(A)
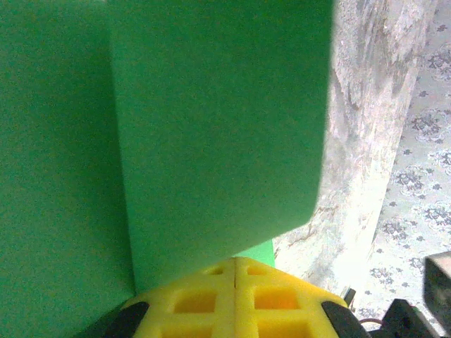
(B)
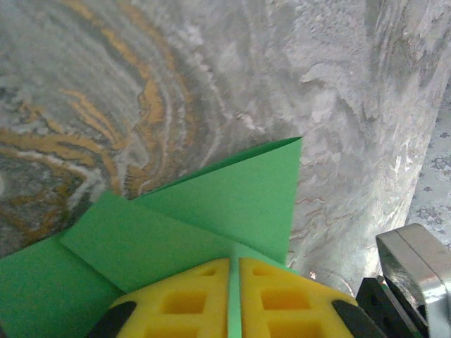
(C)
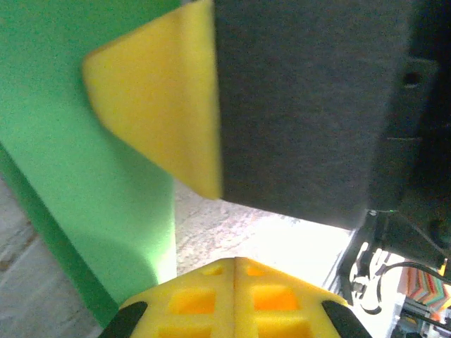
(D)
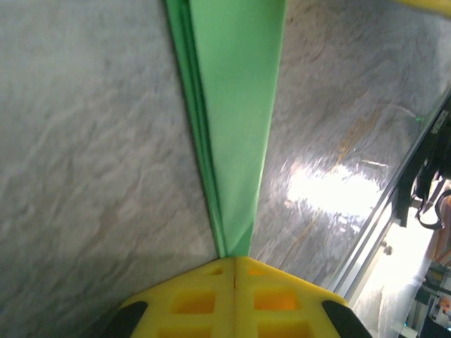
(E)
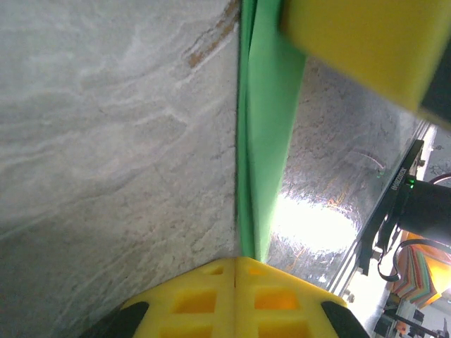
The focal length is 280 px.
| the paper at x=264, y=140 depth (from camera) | 9.0 centimetres |
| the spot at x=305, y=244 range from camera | 14.8 centimetres |
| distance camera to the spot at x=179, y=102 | 6.2 centimetres |
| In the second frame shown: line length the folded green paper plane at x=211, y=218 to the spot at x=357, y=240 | 22.9 centimetres |
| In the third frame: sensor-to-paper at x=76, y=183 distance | 7.4 centimetres |
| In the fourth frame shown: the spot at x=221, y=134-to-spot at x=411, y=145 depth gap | 16.7 centimetres |
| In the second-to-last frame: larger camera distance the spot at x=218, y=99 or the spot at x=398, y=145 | the spot at x=398, y=145 |
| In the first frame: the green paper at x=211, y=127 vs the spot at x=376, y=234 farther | the spot at x=376, y=234 |
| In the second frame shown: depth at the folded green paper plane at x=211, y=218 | 8.4 centimetres |
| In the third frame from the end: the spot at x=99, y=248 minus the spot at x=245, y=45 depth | 4.3 centimetres |
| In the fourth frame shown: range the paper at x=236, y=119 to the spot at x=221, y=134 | 0.7 centimetres |
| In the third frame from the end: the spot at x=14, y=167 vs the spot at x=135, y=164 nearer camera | the spot at x=14, y=167 |
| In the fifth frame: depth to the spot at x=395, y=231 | 32.1 centimetres |
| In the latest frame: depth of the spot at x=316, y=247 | 16.4 centimetres |
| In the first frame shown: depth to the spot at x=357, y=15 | 14.6 centimetres |
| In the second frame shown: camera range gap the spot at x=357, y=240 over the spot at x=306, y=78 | 15.3 centimetres |
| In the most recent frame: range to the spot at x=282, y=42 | 8.2 centimetres |
